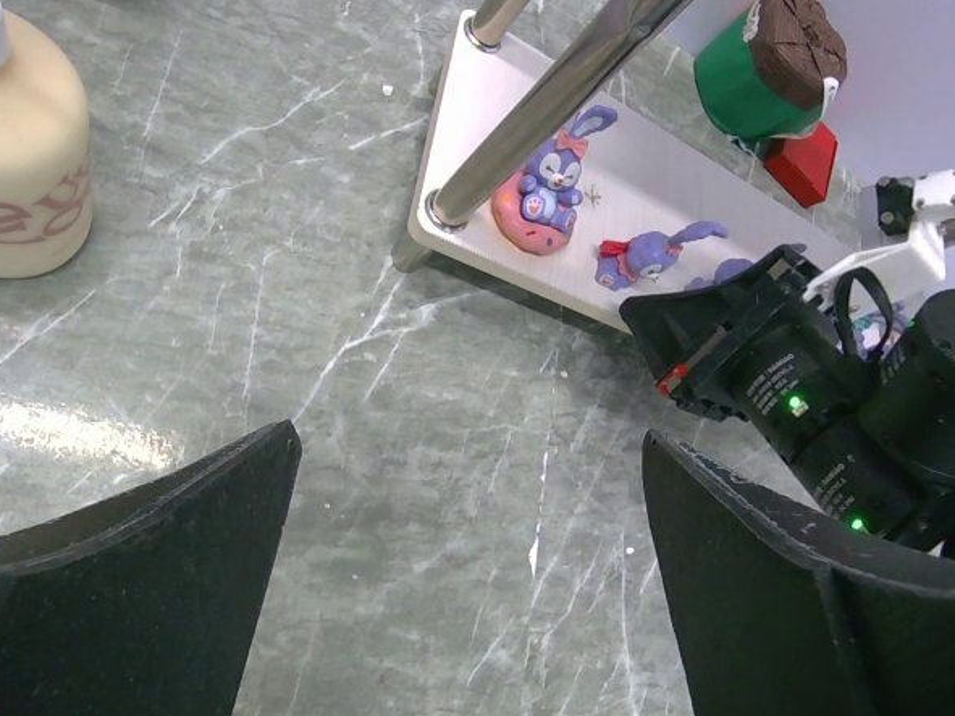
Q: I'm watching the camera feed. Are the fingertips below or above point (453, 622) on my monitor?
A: above
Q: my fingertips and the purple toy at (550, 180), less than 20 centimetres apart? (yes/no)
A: no
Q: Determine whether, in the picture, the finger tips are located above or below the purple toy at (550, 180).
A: below
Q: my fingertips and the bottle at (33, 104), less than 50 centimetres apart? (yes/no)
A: yes
